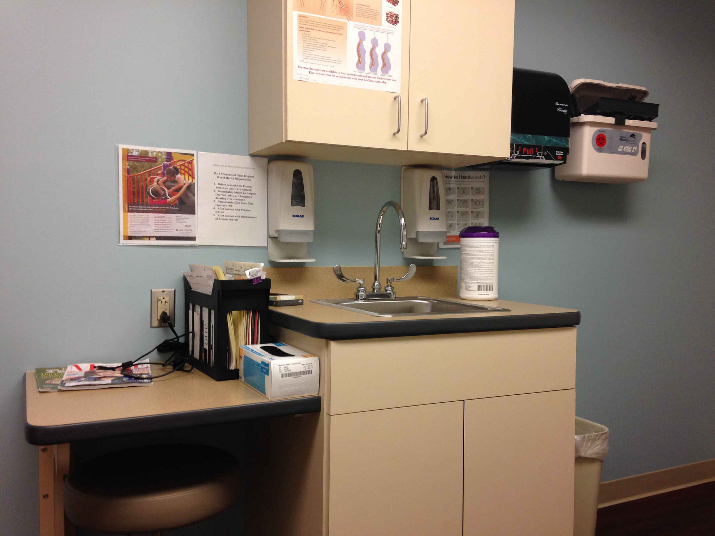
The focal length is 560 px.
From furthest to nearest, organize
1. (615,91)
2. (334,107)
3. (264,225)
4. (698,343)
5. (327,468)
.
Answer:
1. (698,343)
2. (615,91)
3. (264,225)
4. (334,107)
5. (327,468)

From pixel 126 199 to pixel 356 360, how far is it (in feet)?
2.92

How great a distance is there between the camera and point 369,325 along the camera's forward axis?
1384 mm

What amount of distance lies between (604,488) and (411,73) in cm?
208

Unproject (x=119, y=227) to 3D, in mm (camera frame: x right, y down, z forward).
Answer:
(-725, -123, 1714)

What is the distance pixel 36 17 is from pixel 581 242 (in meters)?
2.24

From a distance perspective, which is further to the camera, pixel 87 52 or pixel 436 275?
pixel 436 275

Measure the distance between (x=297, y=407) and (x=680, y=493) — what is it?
7.75 ft

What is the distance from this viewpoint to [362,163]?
2088 mm

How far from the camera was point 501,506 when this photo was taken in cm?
160

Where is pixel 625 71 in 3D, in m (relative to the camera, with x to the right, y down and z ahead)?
(1.25, -0.91, 2.61)

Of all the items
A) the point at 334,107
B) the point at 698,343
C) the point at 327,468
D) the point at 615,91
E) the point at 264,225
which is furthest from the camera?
the point at 698,343

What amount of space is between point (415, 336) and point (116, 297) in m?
0.93

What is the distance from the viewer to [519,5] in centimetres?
235

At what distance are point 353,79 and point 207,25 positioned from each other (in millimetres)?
549

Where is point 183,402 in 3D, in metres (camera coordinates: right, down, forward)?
(-0.41, 0.31, 1.32)

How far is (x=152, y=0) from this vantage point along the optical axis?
173 centimetres

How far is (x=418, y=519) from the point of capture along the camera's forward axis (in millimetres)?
1475

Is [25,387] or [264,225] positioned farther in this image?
[264,225]

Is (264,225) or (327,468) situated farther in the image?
(264,225)

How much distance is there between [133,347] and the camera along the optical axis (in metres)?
1.75

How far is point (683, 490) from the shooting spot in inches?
110

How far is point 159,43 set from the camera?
1.75m
